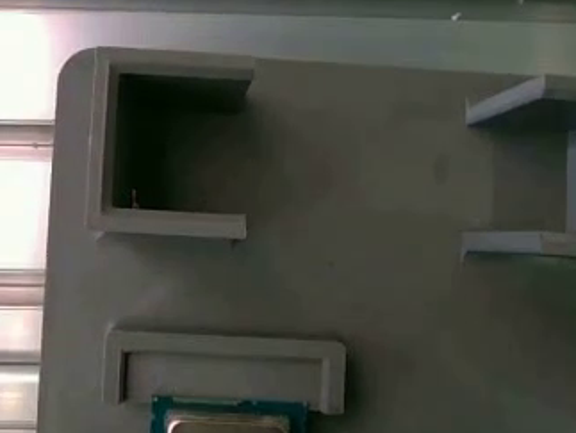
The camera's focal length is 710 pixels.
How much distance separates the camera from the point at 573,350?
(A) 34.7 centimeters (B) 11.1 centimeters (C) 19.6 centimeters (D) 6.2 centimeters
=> C
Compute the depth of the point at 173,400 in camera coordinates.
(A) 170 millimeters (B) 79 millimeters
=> A
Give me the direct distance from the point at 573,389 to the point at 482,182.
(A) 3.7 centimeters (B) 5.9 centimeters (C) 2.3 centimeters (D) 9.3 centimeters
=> B
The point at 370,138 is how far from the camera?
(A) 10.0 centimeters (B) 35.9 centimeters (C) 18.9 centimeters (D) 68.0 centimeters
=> C
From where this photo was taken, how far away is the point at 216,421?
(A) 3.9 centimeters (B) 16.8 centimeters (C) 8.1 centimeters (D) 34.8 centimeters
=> B
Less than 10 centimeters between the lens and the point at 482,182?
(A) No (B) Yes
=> A
